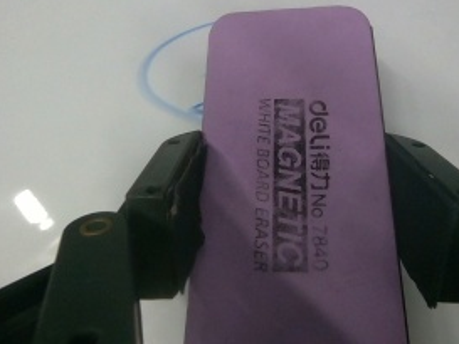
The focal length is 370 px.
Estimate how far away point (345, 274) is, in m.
0.076
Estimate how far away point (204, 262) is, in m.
0.080
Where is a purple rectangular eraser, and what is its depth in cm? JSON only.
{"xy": [296, 282], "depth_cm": 7.6}
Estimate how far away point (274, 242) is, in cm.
7.9
